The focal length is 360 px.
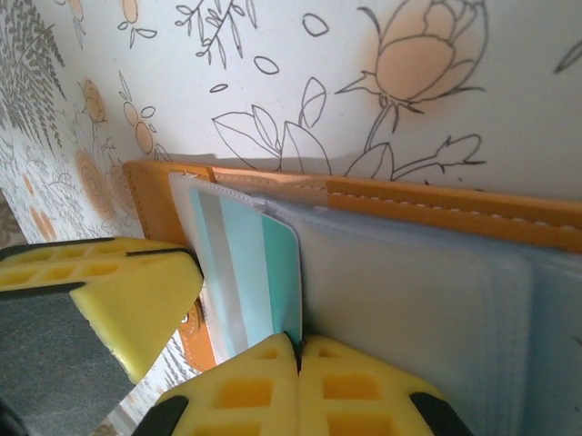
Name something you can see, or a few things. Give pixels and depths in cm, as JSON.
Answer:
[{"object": "teal credit card", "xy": [250, 272], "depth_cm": 10.2}]

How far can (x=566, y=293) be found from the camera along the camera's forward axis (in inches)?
2.04

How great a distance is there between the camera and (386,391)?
0.065 m

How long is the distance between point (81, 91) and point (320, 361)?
0.151 metres

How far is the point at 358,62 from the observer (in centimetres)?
6.4

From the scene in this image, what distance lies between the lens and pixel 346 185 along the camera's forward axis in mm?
75

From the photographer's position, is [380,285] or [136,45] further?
[136,45]

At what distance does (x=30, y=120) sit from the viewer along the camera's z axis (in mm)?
225

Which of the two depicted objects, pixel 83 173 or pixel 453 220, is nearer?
pixel 453 220

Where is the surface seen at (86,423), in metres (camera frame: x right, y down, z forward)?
(-0.062, 0.062, 0.105)

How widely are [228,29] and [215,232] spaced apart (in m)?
0.057

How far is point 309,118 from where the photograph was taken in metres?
0.076

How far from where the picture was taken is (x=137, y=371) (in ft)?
0.350

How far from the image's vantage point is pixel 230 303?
0.118 metres

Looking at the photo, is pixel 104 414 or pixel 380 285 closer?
pixel 380 285

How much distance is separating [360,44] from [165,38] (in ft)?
0.208

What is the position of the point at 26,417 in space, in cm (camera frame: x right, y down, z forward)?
(-7.5, 5.6, 9.9)

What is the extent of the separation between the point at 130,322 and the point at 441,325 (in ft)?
0.284
